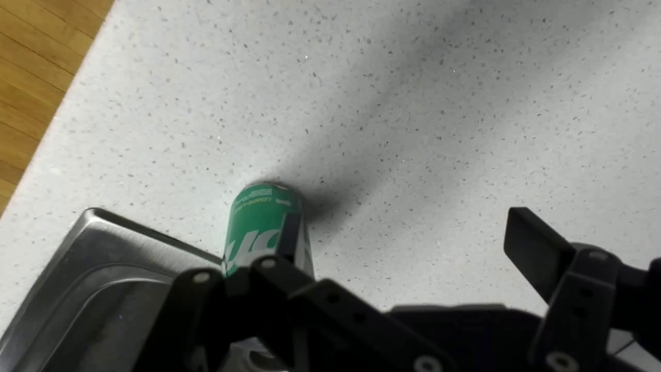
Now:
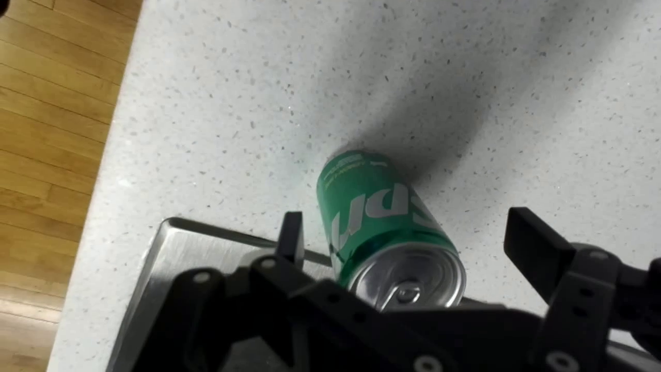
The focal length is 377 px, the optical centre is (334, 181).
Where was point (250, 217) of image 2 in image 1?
[168, 219]
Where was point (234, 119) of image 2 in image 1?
[167, 137]
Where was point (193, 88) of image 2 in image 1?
[134, 105]
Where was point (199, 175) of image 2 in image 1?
[127, 177]
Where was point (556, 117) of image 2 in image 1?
[444, 188]
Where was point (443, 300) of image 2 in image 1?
hidden
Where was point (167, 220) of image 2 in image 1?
[91, 209]
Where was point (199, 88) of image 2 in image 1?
[140, 106]
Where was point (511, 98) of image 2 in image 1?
[409, 167]
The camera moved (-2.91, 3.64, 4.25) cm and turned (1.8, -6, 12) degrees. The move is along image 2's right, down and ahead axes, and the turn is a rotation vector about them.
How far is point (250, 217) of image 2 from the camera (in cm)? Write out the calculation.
Same point in image 1: (168, 219)
Lens distortion: small
Corrected for the turn = (168, 219) rotated by (-1.8, 6, -12) degrees = (224, 258)
Parallax in y = 258 - 217 = 41 px
Pixels from centre = 258 - 181 = 77 px
Depth = (focal length * move down - pixels from centre * move ahead) / parallax = (377 * 3.64 - 77 * 4.25) / 41 = (1372.28 - 327.25) / 41 = 1045.03 / 41 = 25.5 cm
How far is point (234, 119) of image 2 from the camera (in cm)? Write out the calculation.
Same point in image 1: (167, 137)
Lens distortion: small
Corrected for the turn = (167, 137) rotated by (-1.8, 6, -12) degrees = (208, 181)
Parallax in y = 181 - 119 = 62 px
Pixels from centre = 181 - 181 = 0 px
Depth = (focal length * move down - pixels from centre * move ahead) / parallax = (377 * 3.64 - 0 * 4.25) / 62 = (1372.28 - 0) / 62 = 1372.28 / 62 = 22.1 cm
